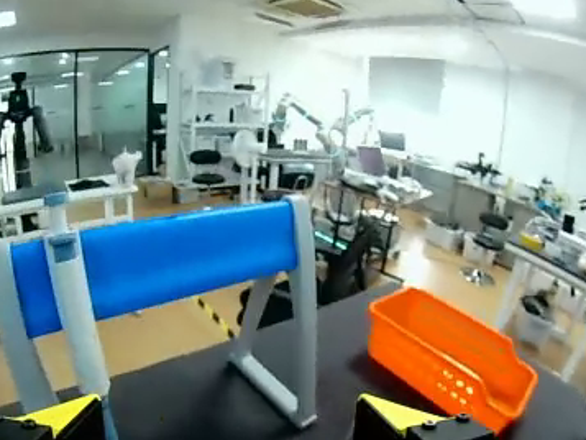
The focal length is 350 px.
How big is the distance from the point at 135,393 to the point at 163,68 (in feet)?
18.929

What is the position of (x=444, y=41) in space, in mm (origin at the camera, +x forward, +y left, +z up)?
(3898, -2086, 2396)

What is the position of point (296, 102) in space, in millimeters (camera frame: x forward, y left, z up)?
(2773, -55, 969)

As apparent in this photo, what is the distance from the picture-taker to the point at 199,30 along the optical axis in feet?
14.014

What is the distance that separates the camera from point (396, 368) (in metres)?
0.500

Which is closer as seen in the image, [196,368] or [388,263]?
[196,368]

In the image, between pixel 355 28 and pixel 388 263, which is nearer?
pixel 388 263

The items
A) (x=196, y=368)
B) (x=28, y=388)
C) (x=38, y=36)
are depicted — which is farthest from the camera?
(x=38, y=36)

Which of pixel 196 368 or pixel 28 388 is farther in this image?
pixel 196 368

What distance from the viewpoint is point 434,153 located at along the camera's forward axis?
5.347 m

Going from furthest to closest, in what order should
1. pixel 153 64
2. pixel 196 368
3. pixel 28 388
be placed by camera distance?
pixel 153 64
pixel 196 368
pixel 28 388

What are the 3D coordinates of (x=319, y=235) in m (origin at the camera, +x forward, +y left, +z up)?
(2.953, -0.224, -0.129)

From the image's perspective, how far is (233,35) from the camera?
457.8 centimetres

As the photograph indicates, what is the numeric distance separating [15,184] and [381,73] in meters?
5.847

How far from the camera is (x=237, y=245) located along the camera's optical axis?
30.8 centimetres

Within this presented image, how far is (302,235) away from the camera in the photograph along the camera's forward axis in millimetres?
355

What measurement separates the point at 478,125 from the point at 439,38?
151.7cm

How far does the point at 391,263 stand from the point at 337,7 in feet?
9.848

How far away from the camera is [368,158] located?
234.4 cm

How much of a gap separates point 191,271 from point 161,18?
5.205 m

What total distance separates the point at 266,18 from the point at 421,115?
2924 millimetres

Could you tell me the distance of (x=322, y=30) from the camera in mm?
4424

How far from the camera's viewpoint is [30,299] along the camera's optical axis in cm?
18.7
